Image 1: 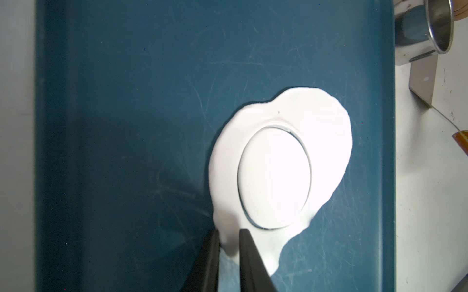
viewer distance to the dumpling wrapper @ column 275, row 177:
113 mm
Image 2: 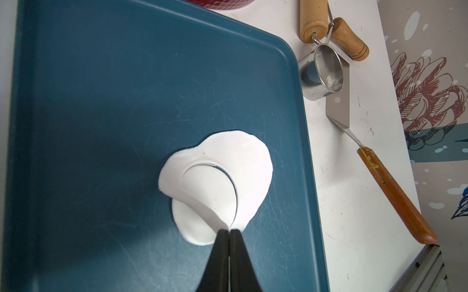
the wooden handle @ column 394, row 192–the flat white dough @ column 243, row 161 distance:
189 mm
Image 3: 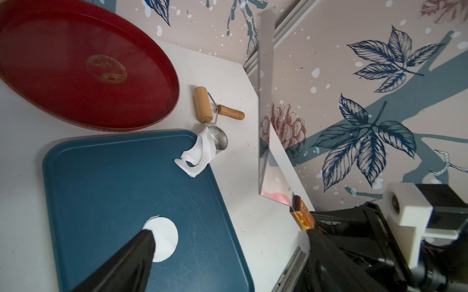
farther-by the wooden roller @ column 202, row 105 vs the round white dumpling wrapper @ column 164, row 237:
167 mm
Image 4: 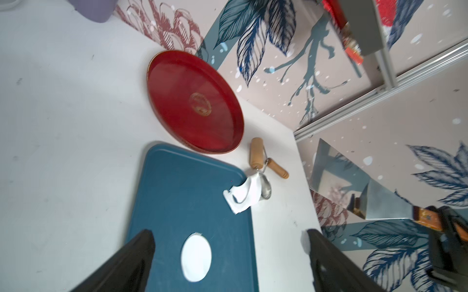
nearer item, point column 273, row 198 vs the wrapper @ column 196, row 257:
The wrapper @ column 196, row 257
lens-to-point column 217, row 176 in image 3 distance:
423 mm
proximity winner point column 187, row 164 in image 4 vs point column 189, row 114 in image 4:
Point column 187, row 164 in image 4
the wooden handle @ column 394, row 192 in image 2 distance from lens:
196 mm
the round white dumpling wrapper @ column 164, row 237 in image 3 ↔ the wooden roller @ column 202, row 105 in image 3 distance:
303 mm
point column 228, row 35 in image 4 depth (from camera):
477 mm
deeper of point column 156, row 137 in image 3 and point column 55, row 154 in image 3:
Point column 156, row 137 in image 3
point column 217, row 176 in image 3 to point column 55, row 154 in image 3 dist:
295 mm
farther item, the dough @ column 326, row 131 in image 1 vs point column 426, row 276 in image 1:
Point column 426, row 276 in image 1
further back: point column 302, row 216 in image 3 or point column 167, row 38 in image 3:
Point column 167, row 38 in image 3
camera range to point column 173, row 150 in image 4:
343 mm
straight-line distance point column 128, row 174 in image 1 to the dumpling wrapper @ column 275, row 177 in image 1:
87 mm
